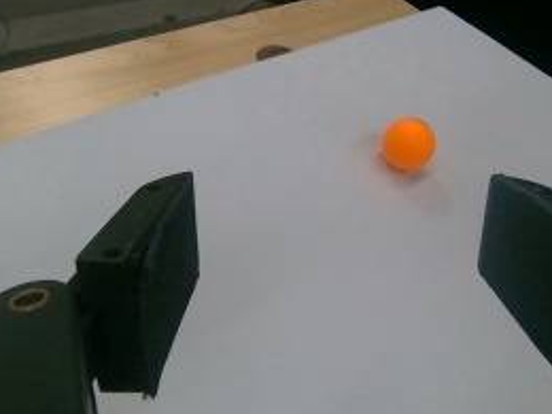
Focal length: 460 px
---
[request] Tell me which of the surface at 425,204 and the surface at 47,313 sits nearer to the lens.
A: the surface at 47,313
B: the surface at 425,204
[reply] A: the surface at 47,313
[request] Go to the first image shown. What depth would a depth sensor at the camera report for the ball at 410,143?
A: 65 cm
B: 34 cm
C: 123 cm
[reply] B: 34 cm
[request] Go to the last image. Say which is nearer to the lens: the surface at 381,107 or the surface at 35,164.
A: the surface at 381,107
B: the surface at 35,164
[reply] B: the surface at 35,164
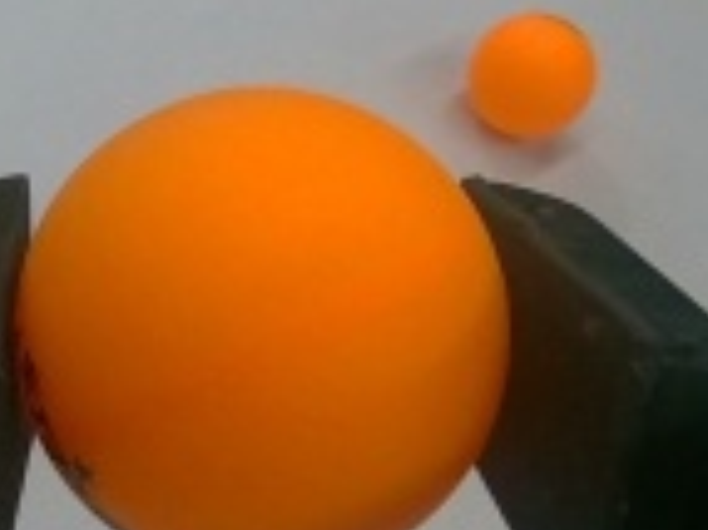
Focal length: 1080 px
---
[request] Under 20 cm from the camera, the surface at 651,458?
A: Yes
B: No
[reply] A: Yes
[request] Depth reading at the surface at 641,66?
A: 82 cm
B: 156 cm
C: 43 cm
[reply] C: 43 cm
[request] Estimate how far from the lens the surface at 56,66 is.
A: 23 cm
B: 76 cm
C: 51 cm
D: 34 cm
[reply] D: 34 cm
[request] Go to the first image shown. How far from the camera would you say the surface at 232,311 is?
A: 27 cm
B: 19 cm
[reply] A: 27 cm
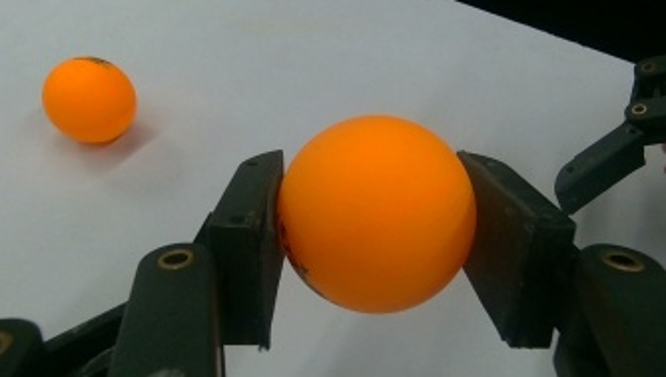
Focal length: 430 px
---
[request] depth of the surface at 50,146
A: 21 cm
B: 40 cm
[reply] A: 21 cm
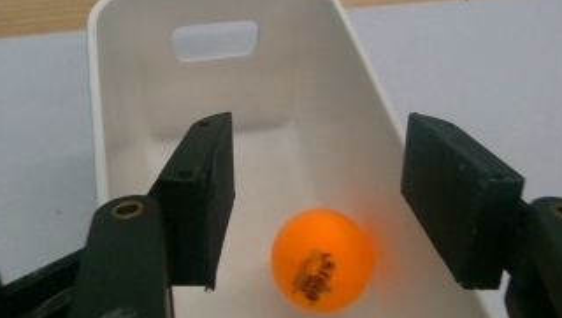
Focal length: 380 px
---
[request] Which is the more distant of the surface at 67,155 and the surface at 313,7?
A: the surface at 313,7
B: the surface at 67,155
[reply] B: the surface at 67,155
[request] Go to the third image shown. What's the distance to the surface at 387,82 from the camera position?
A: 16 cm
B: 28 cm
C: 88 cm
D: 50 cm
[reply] B: 28 cm
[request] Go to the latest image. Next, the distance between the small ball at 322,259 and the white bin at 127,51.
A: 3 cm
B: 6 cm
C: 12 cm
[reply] C: 12 cm
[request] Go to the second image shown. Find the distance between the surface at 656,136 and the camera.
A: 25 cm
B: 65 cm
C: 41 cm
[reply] C: 41 cm
